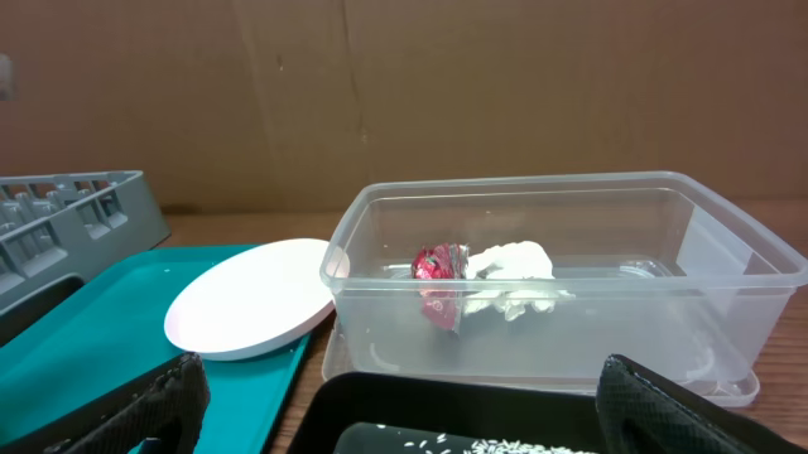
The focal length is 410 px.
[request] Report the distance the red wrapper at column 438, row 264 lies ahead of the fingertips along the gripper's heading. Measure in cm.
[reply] Close to 28.2 cm.
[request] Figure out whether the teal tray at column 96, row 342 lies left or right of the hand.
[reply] Looks like left.
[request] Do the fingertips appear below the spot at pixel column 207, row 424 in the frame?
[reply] No.
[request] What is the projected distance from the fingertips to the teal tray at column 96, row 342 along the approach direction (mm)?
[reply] 247 mm in the pointing direction.
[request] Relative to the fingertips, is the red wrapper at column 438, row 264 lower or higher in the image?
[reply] The red wrapper at column 438, row 264 is higher in the image.
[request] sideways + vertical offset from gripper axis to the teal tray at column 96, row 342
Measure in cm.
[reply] In the gripper's frame, pointing the fingers straight at the teal tray at column 96, row 342 calls for a shift of 30.7 cm to the left and 20.5 cm down.
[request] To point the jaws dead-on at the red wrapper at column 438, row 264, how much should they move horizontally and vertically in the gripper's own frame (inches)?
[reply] It's 1.4 in to the right and 5.2 in down in the gripper's frame.
